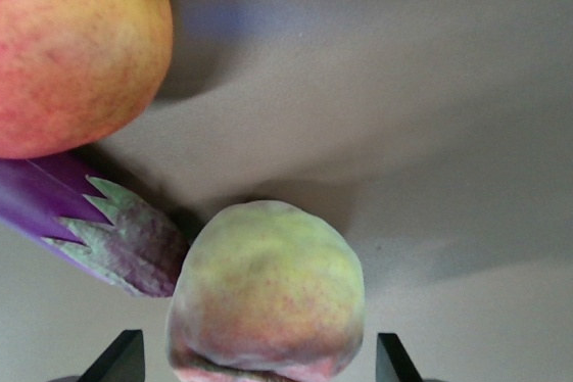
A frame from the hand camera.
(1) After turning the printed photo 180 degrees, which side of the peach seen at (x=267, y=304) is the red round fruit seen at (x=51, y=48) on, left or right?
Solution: right
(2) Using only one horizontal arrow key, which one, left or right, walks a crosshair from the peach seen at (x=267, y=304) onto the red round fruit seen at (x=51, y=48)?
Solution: left
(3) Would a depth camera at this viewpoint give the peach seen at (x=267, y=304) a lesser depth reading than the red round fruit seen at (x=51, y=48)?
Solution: no
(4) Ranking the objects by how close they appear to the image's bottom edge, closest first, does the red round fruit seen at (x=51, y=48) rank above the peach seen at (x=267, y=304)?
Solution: no
